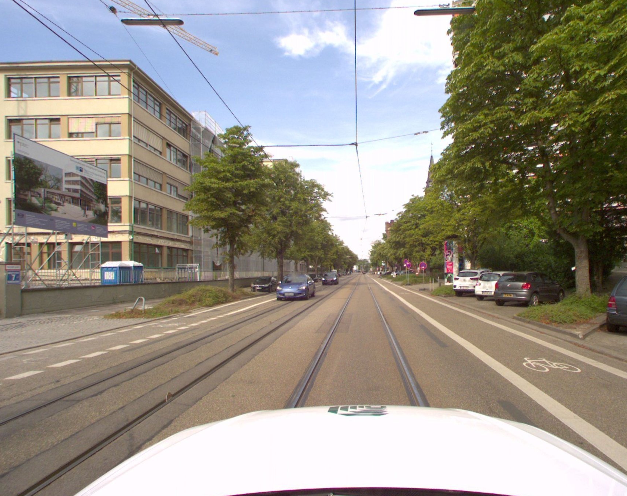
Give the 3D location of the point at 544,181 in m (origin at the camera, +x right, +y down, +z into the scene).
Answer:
(8.63, -2.45, 12.54)

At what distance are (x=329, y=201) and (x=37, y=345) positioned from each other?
2913 cm

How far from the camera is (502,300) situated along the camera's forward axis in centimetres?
1456

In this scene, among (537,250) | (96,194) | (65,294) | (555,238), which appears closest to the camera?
(65,294)

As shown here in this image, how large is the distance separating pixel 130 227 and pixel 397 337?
33947 mm

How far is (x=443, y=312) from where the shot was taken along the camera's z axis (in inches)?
506

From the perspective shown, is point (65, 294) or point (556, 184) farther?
point (65, 294)

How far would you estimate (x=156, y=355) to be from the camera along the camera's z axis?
7.06 meters

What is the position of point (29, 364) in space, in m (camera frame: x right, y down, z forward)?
(-5.02, 2.08, 6.89)

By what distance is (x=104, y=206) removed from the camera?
20.0 m

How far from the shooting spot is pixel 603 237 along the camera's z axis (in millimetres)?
16946

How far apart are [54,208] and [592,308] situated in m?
21.8

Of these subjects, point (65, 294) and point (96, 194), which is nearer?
point (65, 294)

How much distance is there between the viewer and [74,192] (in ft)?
59.5

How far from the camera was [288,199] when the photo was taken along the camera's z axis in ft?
118

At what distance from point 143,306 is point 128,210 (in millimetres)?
20342

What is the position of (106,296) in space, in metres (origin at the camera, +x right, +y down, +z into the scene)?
(-10.14, 2.45, 18.93)

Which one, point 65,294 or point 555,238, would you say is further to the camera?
point 555,238

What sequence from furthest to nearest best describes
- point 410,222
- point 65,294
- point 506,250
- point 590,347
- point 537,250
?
point 410,222 → point 506,250 → point 537,250 → point 65,294 → point 590,347

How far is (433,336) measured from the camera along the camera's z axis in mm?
8048

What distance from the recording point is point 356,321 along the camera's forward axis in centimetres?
1074

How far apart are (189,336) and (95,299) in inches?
450

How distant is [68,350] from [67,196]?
1204 cm
